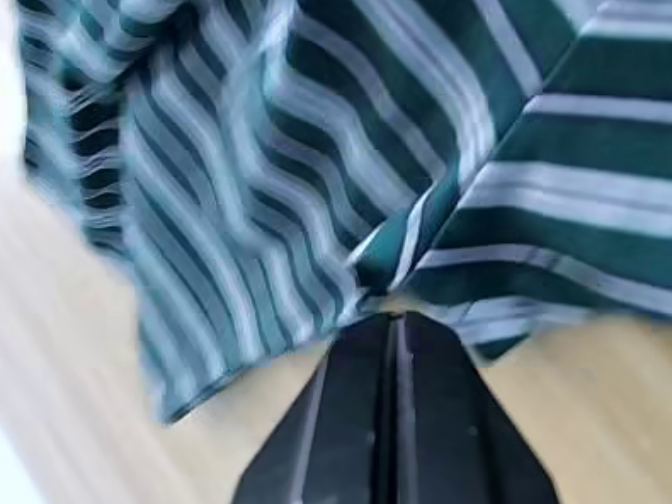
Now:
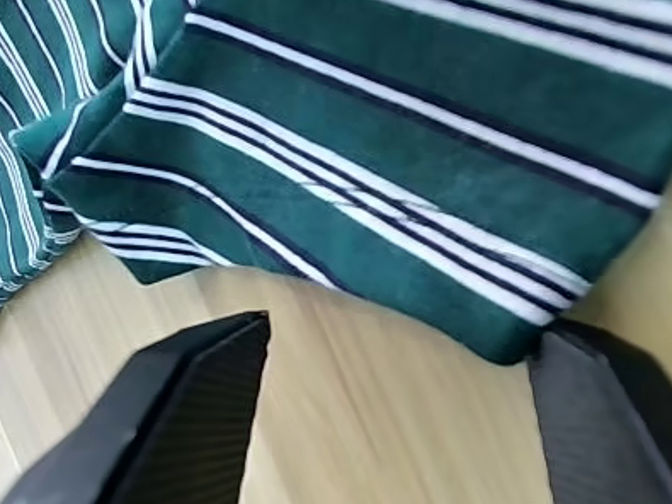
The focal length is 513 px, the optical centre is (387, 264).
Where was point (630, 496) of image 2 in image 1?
on the gripper
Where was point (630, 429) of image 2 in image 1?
on the gripper
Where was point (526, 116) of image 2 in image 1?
moved
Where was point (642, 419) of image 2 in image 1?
on the gripper
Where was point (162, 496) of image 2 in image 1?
on the gripper
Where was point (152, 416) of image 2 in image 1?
on the gripper
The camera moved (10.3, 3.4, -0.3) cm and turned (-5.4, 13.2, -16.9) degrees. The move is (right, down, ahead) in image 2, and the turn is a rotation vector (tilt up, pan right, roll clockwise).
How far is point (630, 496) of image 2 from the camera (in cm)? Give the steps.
Same point in image 1: it moves with the camera, so can't triangulate
Depth by eye: about 6.0 cm
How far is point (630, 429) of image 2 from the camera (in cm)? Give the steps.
Same point in image 1: it moves with the camera, so can't triangulate
Depth by eye: about 6.1 cm
